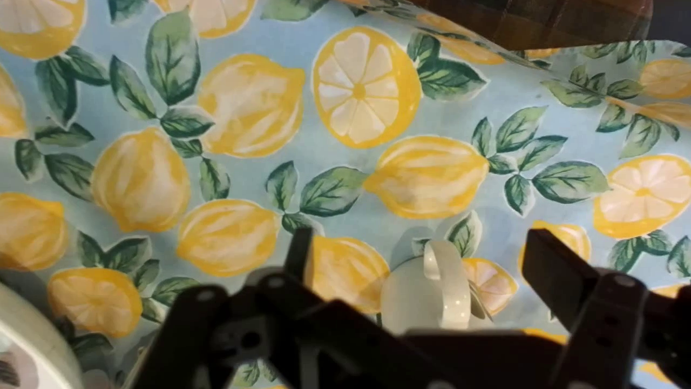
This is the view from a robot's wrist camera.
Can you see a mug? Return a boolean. True
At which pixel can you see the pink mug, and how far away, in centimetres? There isn't a pink mug in this view.
